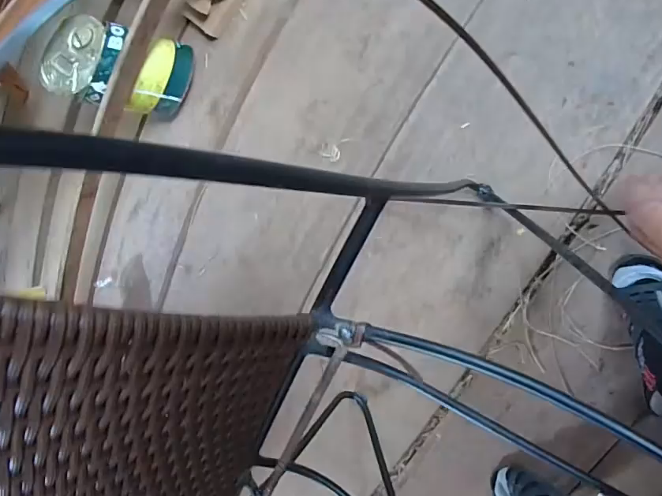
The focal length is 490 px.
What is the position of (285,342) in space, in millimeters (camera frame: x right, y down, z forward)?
(-30, 60, 308)

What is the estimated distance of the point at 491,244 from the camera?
706 mm

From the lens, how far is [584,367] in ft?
2.13

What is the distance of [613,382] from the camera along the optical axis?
0.63m

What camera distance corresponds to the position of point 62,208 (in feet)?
4.25

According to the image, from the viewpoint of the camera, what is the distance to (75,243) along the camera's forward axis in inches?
34.97

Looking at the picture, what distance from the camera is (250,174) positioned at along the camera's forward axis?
0.21 meters

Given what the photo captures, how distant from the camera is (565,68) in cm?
63.6

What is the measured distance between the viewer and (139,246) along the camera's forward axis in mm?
1066

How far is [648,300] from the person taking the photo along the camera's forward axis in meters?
0.56

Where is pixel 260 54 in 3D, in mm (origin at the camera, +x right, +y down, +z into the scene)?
(-147, -372, 875)

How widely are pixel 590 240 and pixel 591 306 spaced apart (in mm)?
102

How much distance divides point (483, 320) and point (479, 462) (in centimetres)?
24.6

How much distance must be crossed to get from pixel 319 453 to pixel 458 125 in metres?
0.64

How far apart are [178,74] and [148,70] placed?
6.5cm

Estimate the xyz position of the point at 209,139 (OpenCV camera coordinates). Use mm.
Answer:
(-252, -224, 955)

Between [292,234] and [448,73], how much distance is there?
1.250 feet
